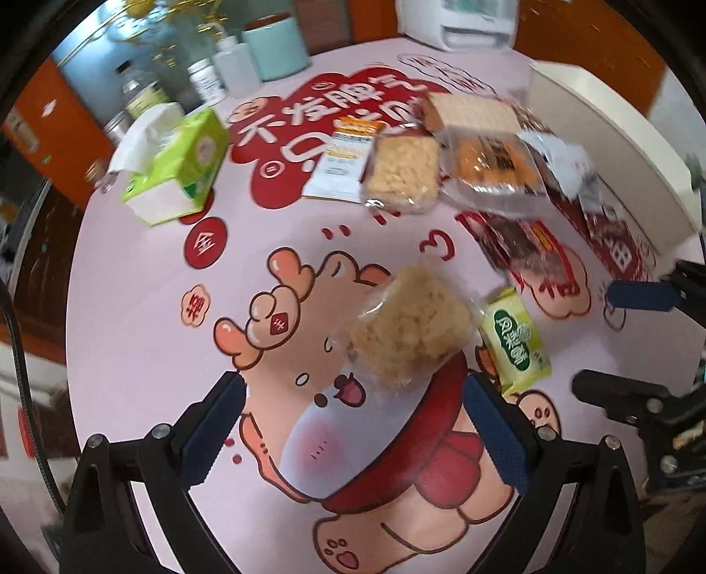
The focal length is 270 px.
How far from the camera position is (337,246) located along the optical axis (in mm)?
219

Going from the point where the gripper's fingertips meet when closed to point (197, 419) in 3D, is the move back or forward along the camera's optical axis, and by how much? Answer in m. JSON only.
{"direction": "back", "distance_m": 0.058}

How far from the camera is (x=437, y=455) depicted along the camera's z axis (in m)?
0.15

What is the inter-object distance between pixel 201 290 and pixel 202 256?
0.123 feet

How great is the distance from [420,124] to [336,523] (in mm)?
399

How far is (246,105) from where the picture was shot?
346 millimetres

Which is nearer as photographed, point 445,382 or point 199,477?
point 199,477

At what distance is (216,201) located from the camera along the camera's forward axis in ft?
0.86

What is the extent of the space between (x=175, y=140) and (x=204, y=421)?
0.30 m

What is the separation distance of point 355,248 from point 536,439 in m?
0.18

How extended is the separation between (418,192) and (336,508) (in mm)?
242

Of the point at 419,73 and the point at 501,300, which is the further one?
the point at 419,73

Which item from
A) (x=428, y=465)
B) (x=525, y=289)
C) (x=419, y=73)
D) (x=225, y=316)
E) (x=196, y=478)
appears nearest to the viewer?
(x=196, y=478)

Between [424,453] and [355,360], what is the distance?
0.267 ft

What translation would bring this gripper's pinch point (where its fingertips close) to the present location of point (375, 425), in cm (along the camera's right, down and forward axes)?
(1.6, 4.9, 3.7)

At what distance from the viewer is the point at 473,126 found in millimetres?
219

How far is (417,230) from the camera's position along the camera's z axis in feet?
0.71

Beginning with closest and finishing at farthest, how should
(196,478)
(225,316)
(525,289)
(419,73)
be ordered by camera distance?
(196,478)
(525,289)
(225,316)
(419,73)

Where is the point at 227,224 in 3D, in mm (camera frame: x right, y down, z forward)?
(-125, -75, 246)

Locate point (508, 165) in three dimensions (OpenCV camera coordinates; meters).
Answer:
(0.131, -0.112, 0.179)

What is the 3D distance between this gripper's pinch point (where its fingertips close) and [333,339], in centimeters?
6.3

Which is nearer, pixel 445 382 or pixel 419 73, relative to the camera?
pixel 445 382

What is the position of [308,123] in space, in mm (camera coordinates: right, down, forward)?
(-54, -225, 293)

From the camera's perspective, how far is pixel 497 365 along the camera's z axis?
160 mm

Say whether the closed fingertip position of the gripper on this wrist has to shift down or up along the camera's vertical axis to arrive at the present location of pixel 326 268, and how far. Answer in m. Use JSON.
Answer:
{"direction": "up", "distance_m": 0.059}

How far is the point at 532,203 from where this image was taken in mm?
173

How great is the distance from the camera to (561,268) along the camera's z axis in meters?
0.18
